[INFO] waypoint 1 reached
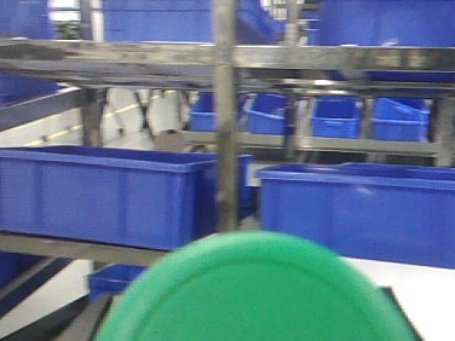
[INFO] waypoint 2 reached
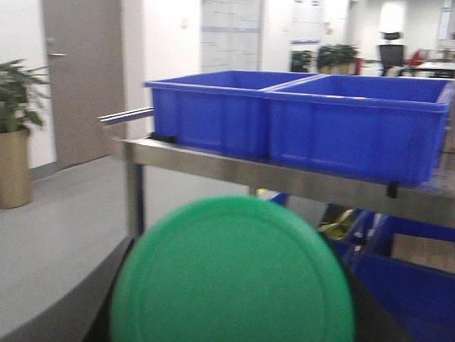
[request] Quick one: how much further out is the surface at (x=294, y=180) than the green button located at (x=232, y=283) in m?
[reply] 0.800 m
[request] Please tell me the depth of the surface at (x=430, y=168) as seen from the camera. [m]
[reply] 0.792 m
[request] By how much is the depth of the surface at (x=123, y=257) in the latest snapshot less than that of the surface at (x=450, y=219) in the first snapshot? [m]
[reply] 0.902 m
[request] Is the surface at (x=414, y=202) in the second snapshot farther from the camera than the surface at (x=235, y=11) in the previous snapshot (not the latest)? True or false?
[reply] False
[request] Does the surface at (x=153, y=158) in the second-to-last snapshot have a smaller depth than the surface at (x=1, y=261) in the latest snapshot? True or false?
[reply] True
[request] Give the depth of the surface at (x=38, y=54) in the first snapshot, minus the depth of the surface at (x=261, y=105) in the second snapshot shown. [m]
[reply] 0.225 m
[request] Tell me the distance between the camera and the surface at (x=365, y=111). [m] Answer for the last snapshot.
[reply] 0.804 m
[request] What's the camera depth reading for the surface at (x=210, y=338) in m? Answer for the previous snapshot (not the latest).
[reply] 0.076 m
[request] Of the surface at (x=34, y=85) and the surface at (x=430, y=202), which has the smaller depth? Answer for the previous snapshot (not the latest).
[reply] The surface at (x=430, y=202)
